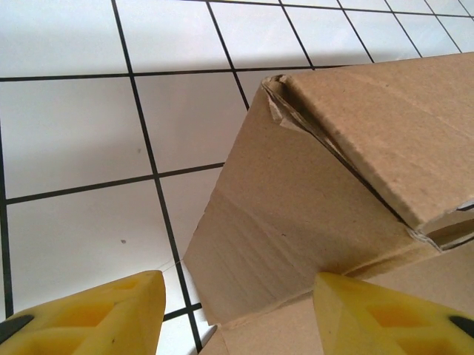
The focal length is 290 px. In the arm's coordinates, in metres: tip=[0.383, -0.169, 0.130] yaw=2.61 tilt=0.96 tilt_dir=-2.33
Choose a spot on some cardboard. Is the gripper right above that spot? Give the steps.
Cardboard: at (346, 179)
Spot straight below the gripper: (182, 306)
Error right in the image: about 0.013 m
Error up in the image: about 0.021 m
Image right, in the arm's axes = (cos(yaw), sin(yaw)) = (cos(2.61), sin(2.61)) = (-0.862, 0.507)
Image up, in the arm's axes = (-sin(yaw), cos(yaw)) = (-0.507, -0.862)
Move = error right * image right + error up * image up = 0.013 * (-0.862, 0.507) + 0.021 * (-0.507, -0.862) = (-0.022, -0.012) m
Target = tip + move = (0.383, -0.169) + (-0.022, -0.012) = (0.361, -0.181) m
Distance to move = sqrt((-0.022)^2 + (-0.012)^2) = 0.025 m
Lined up (within 0.02 m)? 0.025 >= 0.02, so no
